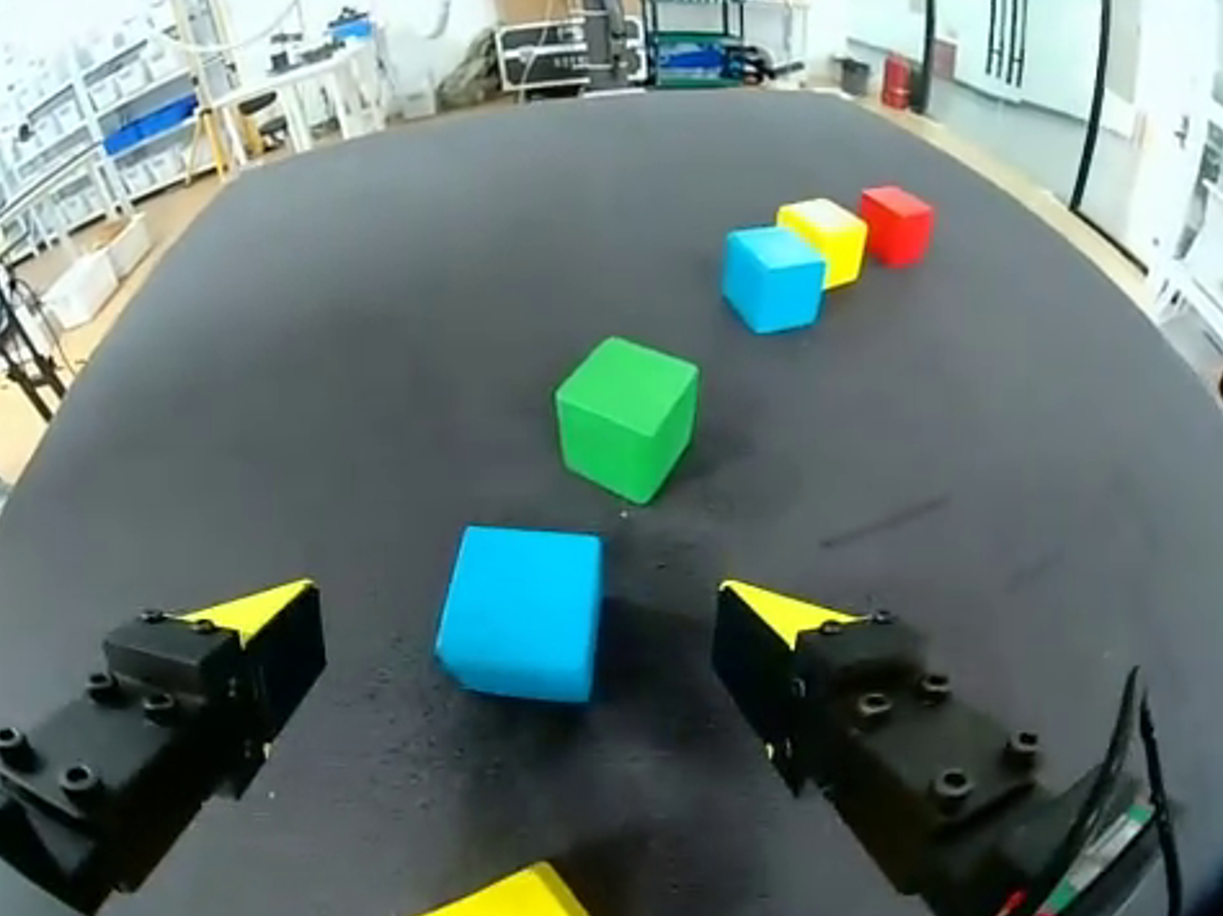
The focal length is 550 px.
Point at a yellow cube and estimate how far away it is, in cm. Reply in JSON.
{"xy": [824, 238], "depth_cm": 20.0}
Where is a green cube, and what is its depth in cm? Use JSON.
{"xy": [625, 416], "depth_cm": 13.7}
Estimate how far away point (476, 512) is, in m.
0.16
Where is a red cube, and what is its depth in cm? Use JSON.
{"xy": [896, 225], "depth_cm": 21.2}
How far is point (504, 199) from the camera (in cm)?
30.9
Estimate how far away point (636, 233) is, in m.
0.26
